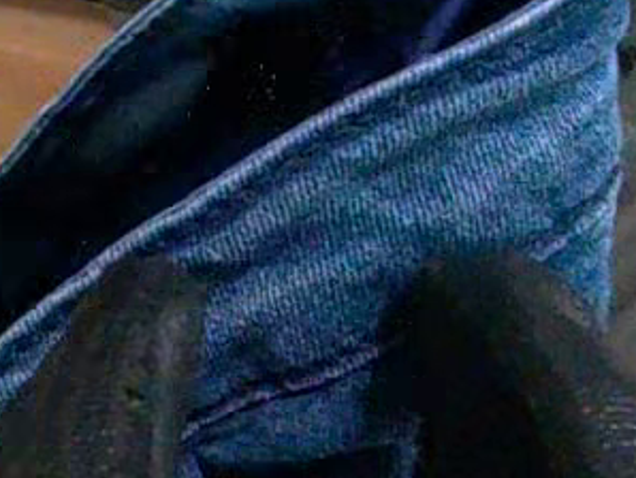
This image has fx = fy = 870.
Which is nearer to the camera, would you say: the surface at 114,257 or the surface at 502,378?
surface at 502,378
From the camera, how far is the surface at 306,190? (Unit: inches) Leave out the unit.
3.8
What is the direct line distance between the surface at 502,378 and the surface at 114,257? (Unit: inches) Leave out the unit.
1.8
